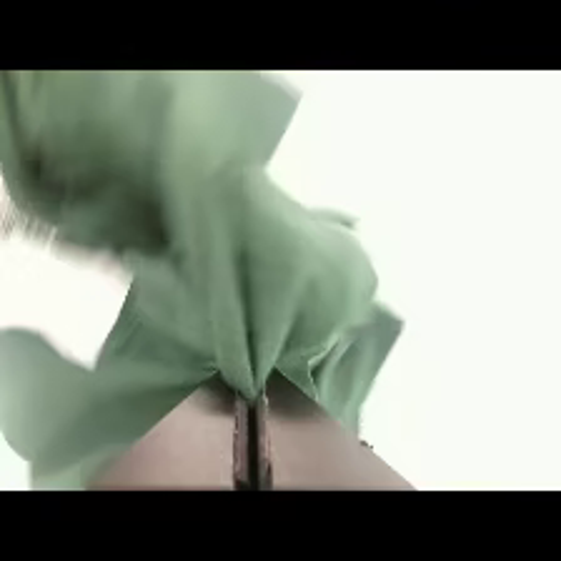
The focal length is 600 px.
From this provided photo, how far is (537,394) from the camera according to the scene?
54.7 centimetres

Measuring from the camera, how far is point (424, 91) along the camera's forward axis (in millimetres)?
510

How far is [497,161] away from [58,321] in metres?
0.40

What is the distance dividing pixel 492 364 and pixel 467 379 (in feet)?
0.10

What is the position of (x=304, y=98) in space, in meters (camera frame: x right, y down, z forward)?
(0.033, -0.150, 0.471)

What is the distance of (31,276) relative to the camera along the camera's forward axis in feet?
1.31

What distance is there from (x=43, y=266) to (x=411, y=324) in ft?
0.97

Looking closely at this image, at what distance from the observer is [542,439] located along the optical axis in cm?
54.5

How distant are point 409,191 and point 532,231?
0.14 metres

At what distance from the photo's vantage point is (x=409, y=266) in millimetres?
506

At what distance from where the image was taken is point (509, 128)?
543 mm

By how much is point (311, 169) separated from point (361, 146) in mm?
50

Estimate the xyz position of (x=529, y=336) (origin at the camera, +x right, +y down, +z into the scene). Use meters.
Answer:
(0.244, 0.043, 0.548)

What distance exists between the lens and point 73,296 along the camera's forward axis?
40.9 cm

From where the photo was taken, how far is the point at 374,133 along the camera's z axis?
0.49 metres

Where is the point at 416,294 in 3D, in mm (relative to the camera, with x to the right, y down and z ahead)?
(131, 3, 508)

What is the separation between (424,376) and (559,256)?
0.18m

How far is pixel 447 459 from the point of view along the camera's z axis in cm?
51.0
